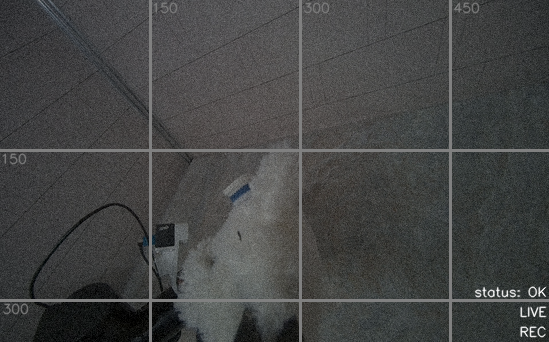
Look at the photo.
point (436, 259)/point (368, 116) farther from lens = point (368, 116)
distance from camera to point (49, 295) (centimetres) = 52.2
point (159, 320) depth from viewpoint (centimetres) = 25.1
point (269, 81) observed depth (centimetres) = 60.6
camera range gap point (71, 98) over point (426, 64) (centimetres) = 11.4
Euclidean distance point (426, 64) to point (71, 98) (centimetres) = 101.8
